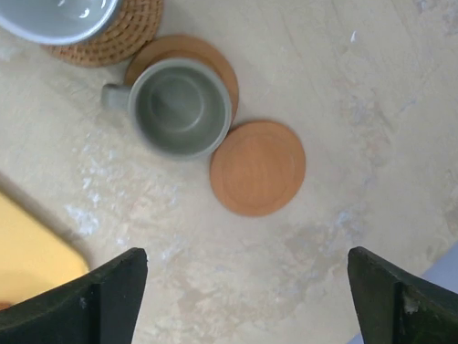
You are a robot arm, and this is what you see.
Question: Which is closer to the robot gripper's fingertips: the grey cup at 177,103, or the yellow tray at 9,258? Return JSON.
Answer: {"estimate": "grey cup"}

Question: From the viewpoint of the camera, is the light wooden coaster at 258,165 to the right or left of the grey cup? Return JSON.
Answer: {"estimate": "right"}

